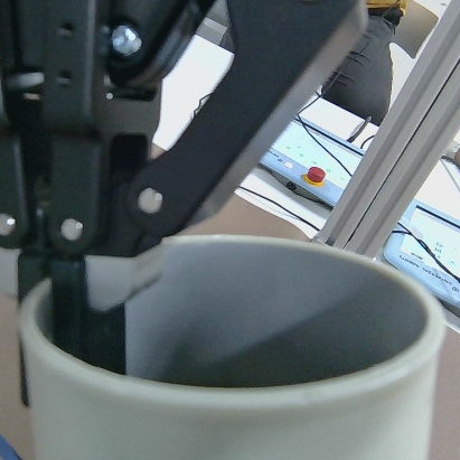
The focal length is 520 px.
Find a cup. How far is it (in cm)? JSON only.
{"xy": [274, 348], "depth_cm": 16.7}
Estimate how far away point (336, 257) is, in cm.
15.3
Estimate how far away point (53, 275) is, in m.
0.124
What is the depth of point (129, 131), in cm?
12.0
